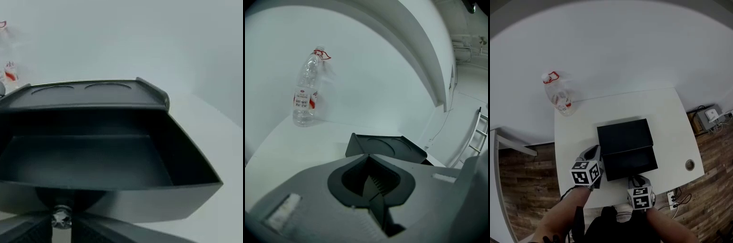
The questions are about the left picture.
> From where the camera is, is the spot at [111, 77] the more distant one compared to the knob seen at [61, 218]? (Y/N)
Y
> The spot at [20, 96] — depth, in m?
0.180 m
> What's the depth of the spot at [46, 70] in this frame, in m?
0.429 m
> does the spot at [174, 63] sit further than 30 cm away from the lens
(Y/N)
Y
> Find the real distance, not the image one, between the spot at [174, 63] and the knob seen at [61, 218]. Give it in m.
0.578 m
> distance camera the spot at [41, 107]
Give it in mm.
155 mm
